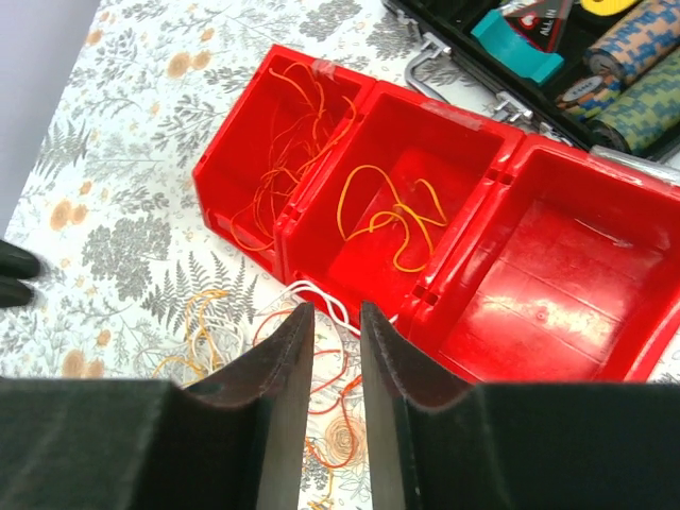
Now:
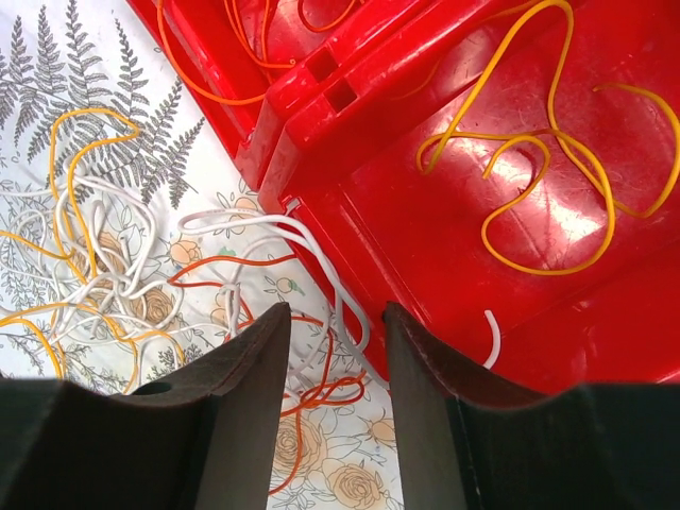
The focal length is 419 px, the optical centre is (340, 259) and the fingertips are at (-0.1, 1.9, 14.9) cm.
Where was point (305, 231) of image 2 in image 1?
[309, 283]
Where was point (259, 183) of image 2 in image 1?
[283, 275]
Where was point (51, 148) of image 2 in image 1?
[186, 319]
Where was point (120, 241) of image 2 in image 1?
[225, 355]
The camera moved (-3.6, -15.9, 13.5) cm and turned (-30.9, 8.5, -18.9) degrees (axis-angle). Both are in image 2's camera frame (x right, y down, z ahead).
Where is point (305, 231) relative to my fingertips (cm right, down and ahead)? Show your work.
In image 1: (309, 283)
Lens distortion: small
With the camera's turn undone = (309, 283) rotated by (30.9, -8.5, 18.9) degrees = (271, 16)
Parallax in y = 16 − 231 = -215 px
Pixels from centre = 16 − 259 = -243 px
Depth = (focal length × move down − pixels from centre × move ahead) / parallax = (419 × (-15.9) − (-243) × 13.5) / (-215) = (-6662.1 − (-3280.5)) / (-215) = -3381.6 / (-215) = 15.7 cm
Right of the camera = (x − centre x) × depth / focal length = (305 − 340) × 15.7 / 419 = -1.3 cm
Down from the camera = (y − centre y) × depth / focal length = (231 − 259) × 15.7 / 419 = -1.0 cm
From the fingertips = (right, down, depth) − fingertips = (-1.3, -1.0, 15.7) − (-0.1, 1.9, 14.9) = (-1.2, -2.9, 0.8) cm
Would closing now pinch that exact spot? no
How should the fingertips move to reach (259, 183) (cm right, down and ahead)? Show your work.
In image 1: (283, 275)
Lens distortion: small
With the camera's turn undone = (283, 275) rotated by (30.9, -8.5, 18.9) degrees = (243, -7)
Parallax in y = -7 − 183 = -190 px
Pixels from centre = -7 − 259 = -266 px
Depth = (focal length × move down − pixels from centre × move ahead) / parallax = (419 × (-15.9) − (-266) × 13.5) / (-190) = (-6662.1 − (-3591)) / (-190) = -3071.1 / (-190) = 16.2 cm
Right of the camera = (x − centre x) × depth / focal length = (259 − 340) × 16.2 / 419 = -3.1 cm
Down from the camera = (y − centre y) × depth / focal length = (183 − 259) × 16.2 / 419 = -2.9 cm
From the fingertips = (right, down, depth) − fingertips = (-3.1, -2.9, 16.2) − (-0.1, 1.9, 14.9) = (-3.0, -4.8, 1.3) cm
Would closing now pinch that exact spot? no
